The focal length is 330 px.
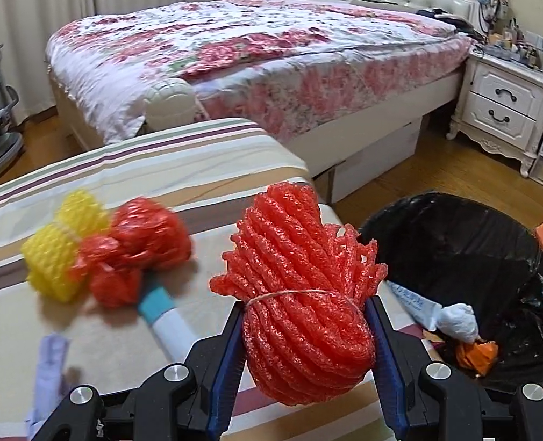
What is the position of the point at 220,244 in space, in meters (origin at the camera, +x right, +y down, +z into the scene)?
(-0.036, 0.017, 0.230)

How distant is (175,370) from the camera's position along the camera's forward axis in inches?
3.07

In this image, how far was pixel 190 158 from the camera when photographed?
12.73 inches

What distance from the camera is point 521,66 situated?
122.4cm

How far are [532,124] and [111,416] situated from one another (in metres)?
1.871

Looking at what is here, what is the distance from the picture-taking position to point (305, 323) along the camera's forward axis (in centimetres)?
9.0

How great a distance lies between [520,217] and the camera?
1.161 metres

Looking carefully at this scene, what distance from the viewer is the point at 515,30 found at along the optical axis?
4.227 ft

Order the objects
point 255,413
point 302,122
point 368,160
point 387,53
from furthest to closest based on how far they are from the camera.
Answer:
point 368,160
point 387,53
point 302,122
point 255,413

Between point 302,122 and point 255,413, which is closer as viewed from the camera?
point 255,413

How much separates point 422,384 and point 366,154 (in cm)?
121.9

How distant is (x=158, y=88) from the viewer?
0.478 m

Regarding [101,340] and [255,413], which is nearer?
[255,413]

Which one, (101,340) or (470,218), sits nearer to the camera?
(101,340)

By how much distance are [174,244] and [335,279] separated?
124 mm

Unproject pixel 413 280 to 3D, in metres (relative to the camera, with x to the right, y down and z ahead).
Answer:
(0.188, 0.080, 0.405)

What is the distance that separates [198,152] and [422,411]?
314 millimetres

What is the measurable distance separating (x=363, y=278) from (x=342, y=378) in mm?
35

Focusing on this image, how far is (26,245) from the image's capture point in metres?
0.173

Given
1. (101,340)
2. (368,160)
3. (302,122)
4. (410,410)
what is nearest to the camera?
(410,410)

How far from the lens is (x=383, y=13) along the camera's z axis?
1339 mm

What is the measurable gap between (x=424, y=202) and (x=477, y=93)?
150.7cm

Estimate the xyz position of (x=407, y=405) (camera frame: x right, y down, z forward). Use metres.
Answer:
(0.031, 0.044, 0.065)
